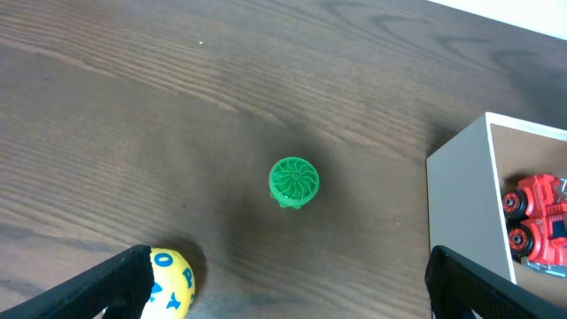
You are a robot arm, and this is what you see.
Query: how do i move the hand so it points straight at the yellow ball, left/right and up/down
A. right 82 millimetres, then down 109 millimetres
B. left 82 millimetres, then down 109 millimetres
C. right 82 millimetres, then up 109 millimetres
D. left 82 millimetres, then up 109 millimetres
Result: B.
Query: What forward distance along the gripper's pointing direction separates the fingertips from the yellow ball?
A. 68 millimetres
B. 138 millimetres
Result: A.
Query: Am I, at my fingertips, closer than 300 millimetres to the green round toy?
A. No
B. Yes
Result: B.
